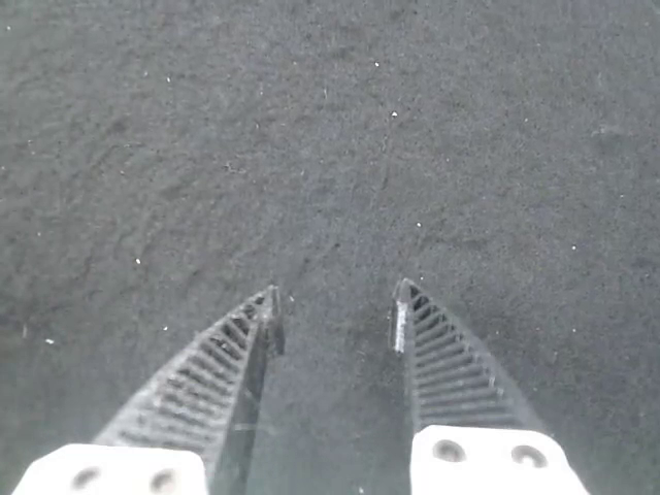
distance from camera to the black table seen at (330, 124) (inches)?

7.2 inches.

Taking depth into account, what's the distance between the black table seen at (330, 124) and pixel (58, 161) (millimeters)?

106 millimeters.

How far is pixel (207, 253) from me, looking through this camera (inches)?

6.8 inches.

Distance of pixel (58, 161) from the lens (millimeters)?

181 millimeters.

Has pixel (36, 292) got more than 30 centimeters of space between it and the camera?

Nope.

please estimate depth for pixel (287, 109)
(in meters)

0.185 meters.

